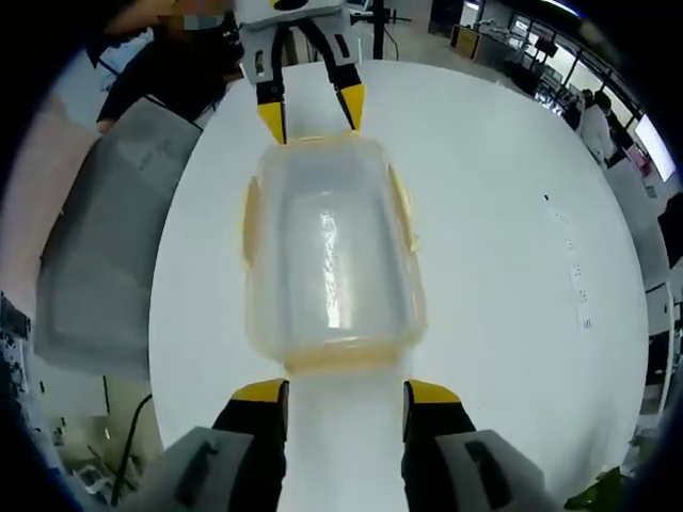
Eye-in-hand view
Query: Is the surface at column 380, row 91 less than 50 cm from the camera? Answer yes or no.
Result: Yes.
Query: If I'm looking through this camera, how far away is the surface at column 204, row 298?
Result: 21 cm.
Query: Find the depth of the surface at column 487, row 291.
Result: 20 cm.
